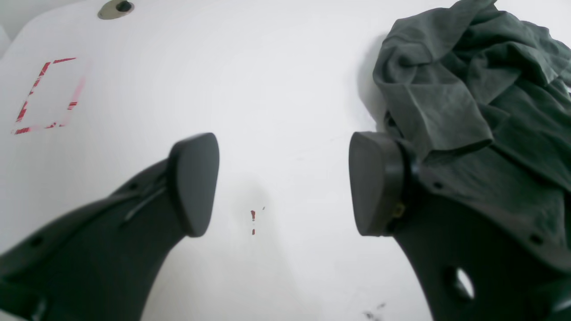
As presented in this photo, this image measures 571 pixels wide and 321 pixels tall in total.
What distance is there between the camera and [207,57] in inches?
14.45

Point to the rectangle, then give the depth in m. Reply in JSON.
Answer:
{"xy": [45, 95], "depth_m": 0.352}

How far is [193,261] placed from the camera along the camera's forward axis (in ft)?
0.695

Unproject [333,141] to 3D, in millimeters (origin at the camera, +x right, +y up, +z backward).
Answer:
(47, 24, -268)

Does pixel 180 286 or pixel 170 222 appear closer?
pixel 170 222

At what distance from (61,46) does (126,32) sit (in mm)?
119

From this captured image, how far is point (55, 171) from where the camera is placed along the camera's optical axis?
27.4 centimetres

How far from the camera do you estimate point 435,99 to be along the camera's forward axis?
229 mm

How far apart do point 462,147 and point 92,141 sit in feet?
1.328

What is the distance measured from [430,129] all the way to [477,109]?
49 mm

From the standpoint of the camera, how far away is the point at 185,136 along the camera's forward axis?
287 mm

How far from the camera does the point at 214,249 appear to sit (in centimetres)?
21.5

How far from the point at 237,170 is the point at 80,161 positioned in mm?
190

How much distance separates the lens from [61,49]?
1.373 ft

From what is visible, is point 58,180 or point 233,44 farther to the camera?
point 233,44

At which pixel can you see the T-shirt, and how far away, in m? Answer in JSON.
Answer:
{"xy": [468, 67], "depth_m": 0.281}

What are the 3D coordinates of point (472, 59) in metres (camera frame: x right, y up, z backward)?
(0.215, 0.123, -0.282)

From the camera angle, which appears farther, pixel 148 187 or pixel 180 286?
pixel 180 286

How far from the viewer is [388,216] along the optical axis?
8.2 cm
